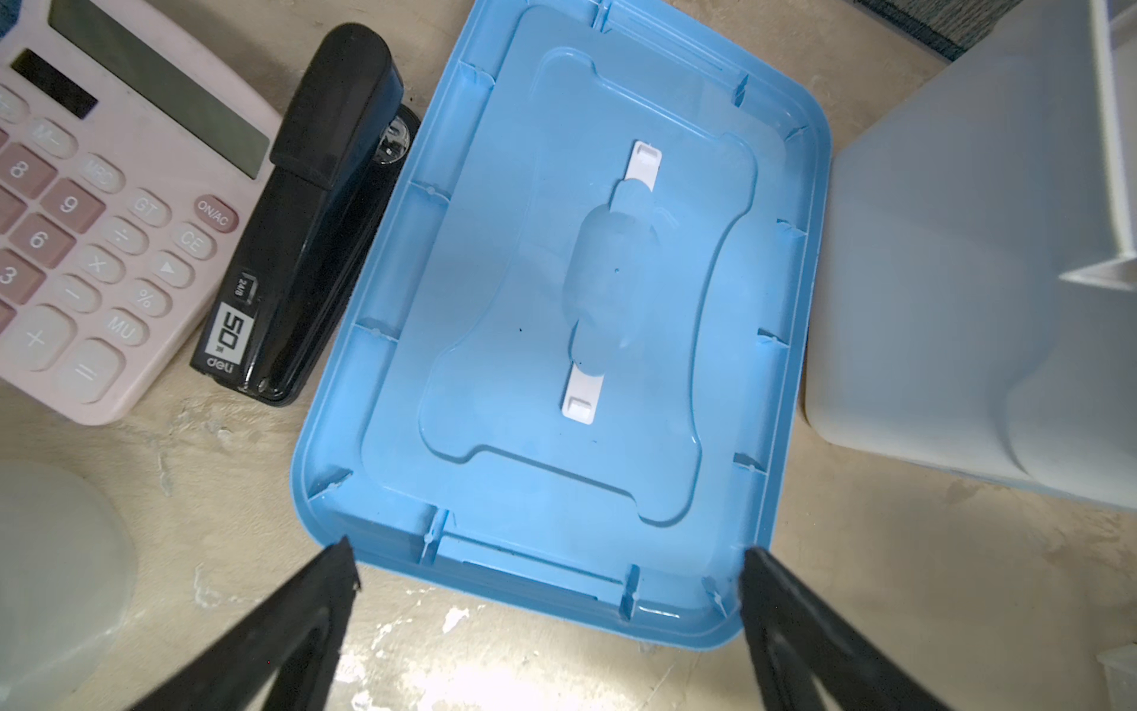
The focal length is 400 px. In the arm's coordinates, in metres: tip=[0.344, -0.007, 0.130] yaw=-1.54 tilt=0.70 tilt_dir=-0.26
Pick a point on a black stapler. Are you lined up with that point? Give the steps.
Black stapler: pixel (309, 214)
Where the gripper would land if lowered vertically: (489, 499)
Gap right in the picture ≈ -0.079 m
Gap up in the picture ≈ 0.110 m
Picture right, in the arm's axes = (cos(yaw), sin(yaw)) = (cos(-1.54), sin(-1.54)) = (0.031, -1.000)
Picture up, in the arm's axes = (-sin(yaw), cos(yaw)) = (1.000, 0.031)
Move = gap right × picture right + gap up × picture up = -0.079 × (0.031, -1.000) + 0.110 × (1.000, 0.031) = (0.108, 0.082) m
New position = tip + move = (0.344, -0.007) + (0.108, 0.082) = (0.452, 0.075) m
Distance to move = √(0.108² + 0.082²) = 0.136 m
Lined up (within 0.02 m)? 0.136 ≥ 0.02, so no
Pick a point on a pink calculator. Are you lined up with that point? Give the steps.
Pink calculator: pixel (93, 214)
Where the gripper would land if lowered vertically: (489, 499)
Gap right in the picture ≈ -0.167 m
Gap up in the picture ≈ 0.114 m
Picture right, in the arm's axes = (cos(yaw), sin(yaw)) = (cos(-1.54), sin(-1.54)) = (0.031, -1.000)
Picture up, in the arm's axes = (-sin(yaw), cos(yaw)) = (1.000, 0.031)
Move = gap right × picture right + gap up × picture up = -0.167 × (0.031, -1.000) + 0.114 × (1.000, 0.031) = (0.109, 0.171) m
New position = tip + move = (0.344, -0.007) + (0.109, 0.171) = (0.453, 0.164) m
Distance to move = √(0.109² + 0.171²) = 0.203 m
Lined up (within 0.02 m)? 0.203 ≥ 0.02, so no
